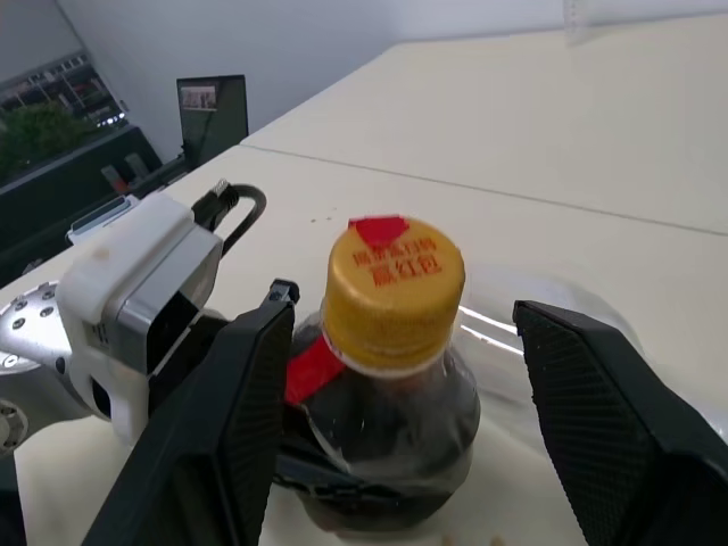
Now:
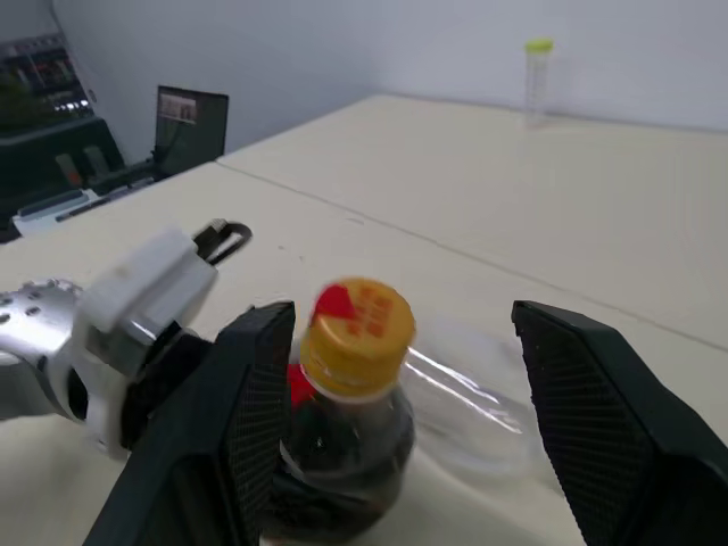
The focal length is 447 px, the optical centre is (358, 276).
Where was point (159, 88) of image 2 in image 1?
[178, 81]
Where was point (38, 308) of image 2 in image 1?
[51, 308]
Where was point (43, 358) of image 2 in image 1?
[61, 360]
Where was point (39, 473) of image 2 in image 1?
[100, 475]
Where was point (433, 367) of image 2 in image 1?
[494, 327]
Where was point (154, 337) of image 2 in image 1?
[149, 323]
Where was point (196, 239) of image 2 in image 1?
[194, 207]
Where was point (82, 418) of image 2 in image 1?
[110, 418]
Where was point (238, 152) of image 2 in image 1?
[261, 130]
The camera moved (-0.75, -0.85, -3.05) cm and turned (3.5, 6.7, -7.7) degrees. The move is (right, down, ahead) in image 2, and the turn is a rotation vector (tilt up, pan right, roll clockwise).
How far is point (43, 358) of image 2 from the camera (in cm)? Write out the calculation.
Match in image 1: (61, 360)
Lens distortion: small
Without the rotation = (61, 360) rotated by (-3.5, -6.7, 7.7) degrees = (-37, 349)
Shift in x = -37 - 43 = -80 px
Pixels from centre = -37 - 358 = -395 px
Depth = (focal length * move right - pixels from centre * move ahead) / shift = (447 * (-0.75) - (-395) * (-3.05)) / (-80) = (-335.25 - 1204.75) / (-80) = -1540 / (-80) = 19.2 cm
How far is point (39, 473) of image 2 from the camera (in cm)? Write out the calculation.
Match in image 1: (100, 475)
Lens distortion: small
Without the rotation = (100, 475) rotated by (-3.5, -6.7, 7.7) degrees = (-14, 483)
Shift in x = -14 - 39 = -53 px
Pixels from centre = -14 - 358 = -372 px
Depth = (focal length * move right - pixels from centre * move ahead) / shift = (447 * (-0.75) - (-372) * (-3.05)) / (-53) = (-335.25 - 1134.6) / (-53) = -1469.85 / (-53) = 27.7 cm
